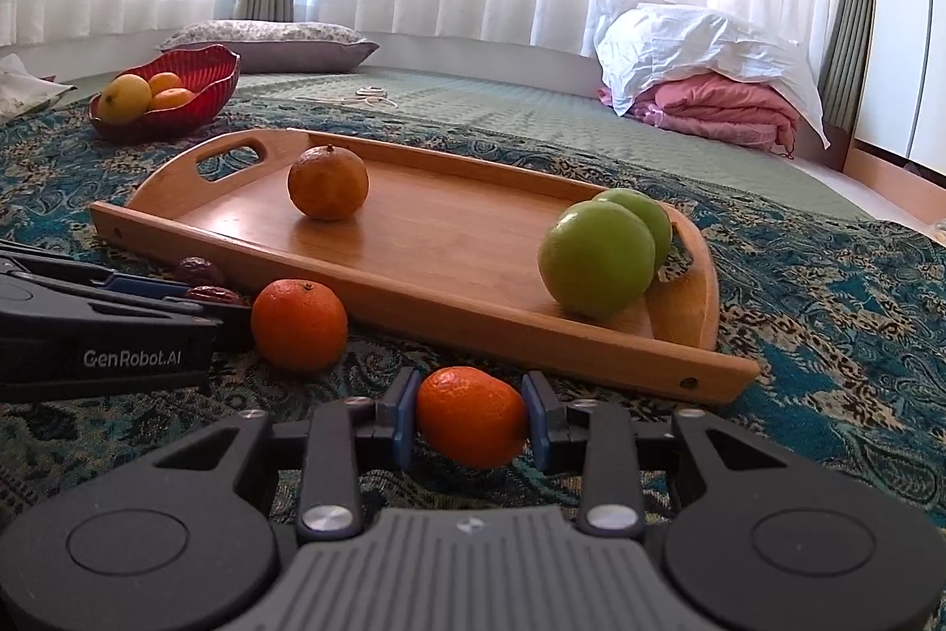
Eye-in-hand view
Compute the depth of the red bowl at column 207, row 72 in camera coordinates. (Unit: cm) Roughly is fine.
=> 59 cm
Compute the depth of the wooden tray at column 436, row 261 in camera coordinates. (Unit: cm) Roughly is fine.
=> 28 cm
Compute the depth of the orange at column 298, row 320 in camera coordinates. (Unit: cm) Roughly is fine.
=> 17 cm
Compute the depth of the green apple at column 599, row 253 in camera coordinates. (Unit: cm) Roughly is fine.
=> 22 cm
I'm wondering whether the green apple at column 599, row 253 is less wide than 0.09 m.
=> Yes
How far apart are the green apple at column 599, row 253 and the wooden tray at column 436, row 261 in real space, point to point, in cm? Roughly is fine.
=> 10 cm
